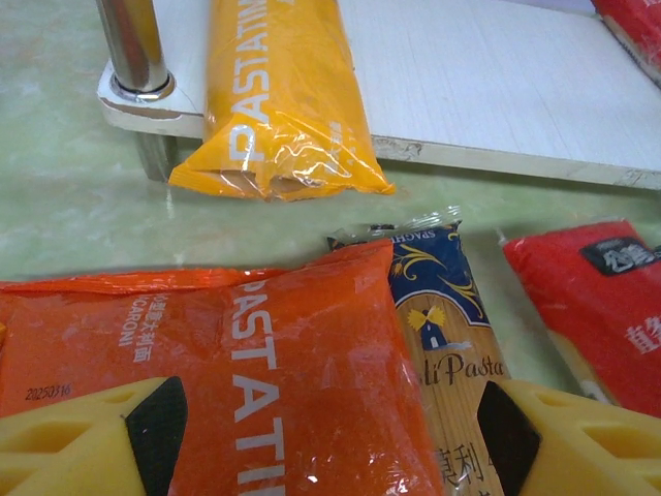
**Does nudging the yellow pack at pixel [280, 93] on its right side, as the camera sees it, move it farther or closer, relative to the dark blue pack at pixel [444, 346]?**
Farther.

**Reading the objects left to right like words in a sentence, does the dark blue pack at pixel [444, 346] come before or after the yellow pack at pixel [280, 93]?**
After.

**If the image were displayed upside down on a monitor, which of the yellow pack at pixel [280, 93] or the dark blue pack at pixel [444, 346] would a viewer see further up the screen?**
The dark blue pack.

